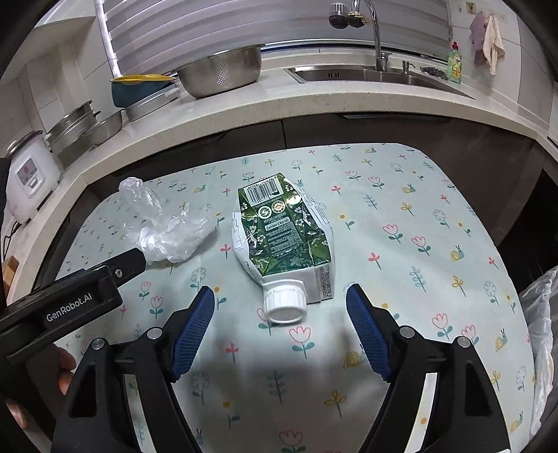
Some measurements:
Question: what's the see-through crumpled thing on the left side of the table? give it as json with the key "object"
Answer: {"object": "plastic bag"}

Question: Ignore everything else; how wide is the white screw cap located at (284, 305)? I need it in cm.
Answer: 2.7cm.

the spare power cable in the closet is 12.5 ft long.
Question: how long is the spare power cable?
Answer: 12.5 ft

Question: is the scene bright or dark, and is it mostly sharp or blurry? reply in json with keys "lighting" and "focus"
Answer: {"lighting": "bright", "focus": "mostly sharp"}

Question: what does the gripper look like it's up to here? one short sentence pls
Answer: it looks like it's reaching toward an item on the table, maybe to pick it up.

